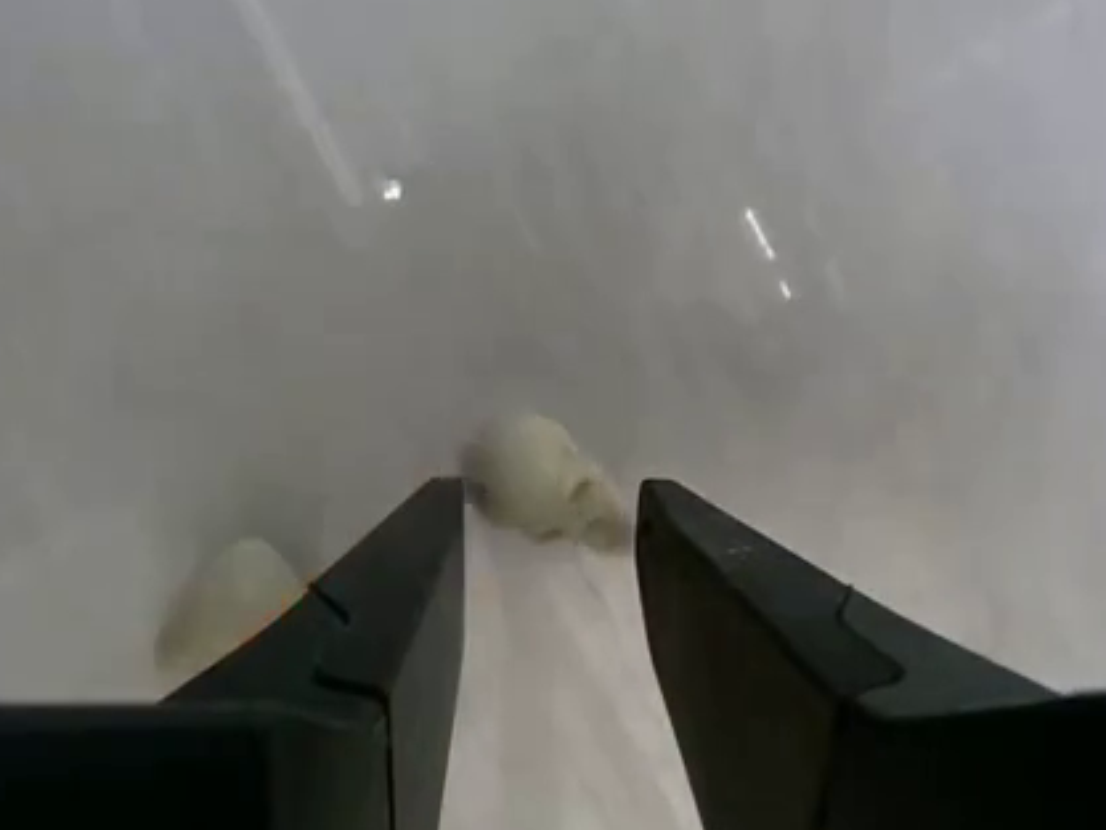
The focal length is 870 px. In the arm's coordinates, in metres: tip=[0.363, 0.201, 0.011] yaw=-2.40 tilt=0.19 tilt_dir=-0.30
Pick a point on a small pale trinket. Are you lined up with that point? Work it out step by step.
Small pale trinket: at (534, 473)
Where the gripper would land: (570, 495)
Error right in the image ≈ -0.005 m
Error up in the image ≈ 0.003 m
Image right, in the arm's axes = (cos(yaw), sin(yaw)) = (cos(-2.40), sin(-2.40)) = (-0.737, -0.675)
Image up, in the arm's axes = (-sin(yaw), cos(yaw)) = (0.675, -0.737)
Move = error right · image right + error up · image up = -0.005 · (-0.737, -0.675) + 0.003 · (0.675, -0.737) = (0.006, 0.001) m
Target = tip + move = (0.363, 0.201) + (0.006, 0.001) = (0.369, 0.202) m
Length of the move = √(0.006² + 0.001²) = 0.006 m
Lined up (within 0.02 m)? 0.006 < 0.02, so yes
